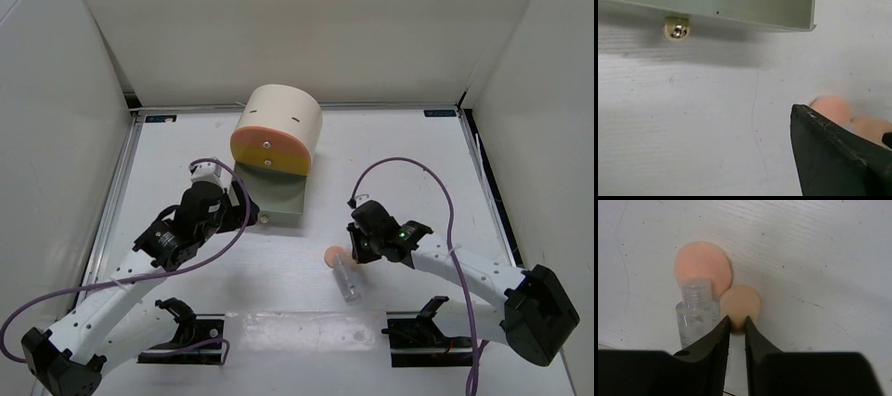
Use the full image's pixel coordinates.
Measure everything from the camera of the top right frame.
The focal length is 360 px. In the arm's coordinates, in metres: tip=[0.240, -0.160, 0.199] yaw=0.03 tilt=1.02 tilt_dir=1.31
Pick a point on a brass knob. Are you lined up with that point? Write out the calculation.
Brass knob: pixel (677, 28)
Spot straight below the gripper: (609, 102)
Gap right in the image ~ 0.041 m
Gap up in the image ~ 0.060 m
Image right, in the arm's axes = (cos(yaw), sin(yaw)) = (cos(0.03), sin(0.03)) = (1.000, 0.030)
Image up, in the arm's axes = (-sin(yaw), cos(yaw)) = (-0.030, 1.000)
Move = gap right * image right + gap up * image up = 0.041 * (1.000, 0.030) + 0.060 * (-0.030, 1.000) = (0.039, 0.061) m
New position = tip + move = (0.240, -0.160) + (0.039, 0.061) = (0.279, -0.099) m
Distance to move = sqrt(0.039**2 + 0.061**2) = 0.072 m
Lined up (within 0.02 m)? 0.072 >= 0.02, so no
